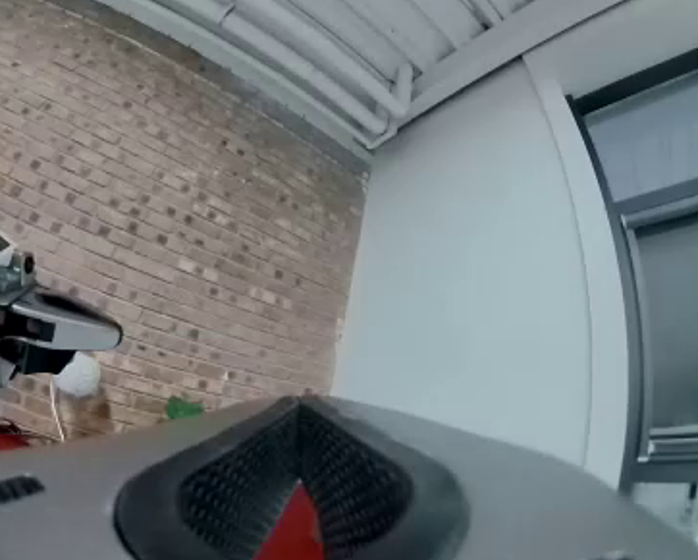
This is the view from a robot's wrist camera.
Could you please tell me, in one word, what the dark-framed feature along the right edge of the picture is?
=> Window
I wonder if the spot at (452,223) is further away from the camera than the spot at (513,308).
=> Yes.
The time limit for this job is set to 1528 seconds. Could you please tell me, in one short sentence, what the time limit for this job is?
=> The time limit for this job is 1528 seconds.
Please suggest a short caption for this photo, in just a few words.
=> Gripper camera view of a room corner
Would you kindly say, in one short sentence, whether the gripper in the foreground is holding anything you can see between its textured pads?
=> There is a red, pointed shape visible between the textured pads.
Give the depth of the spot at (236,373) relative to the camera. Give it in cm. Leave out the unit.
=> 110.2
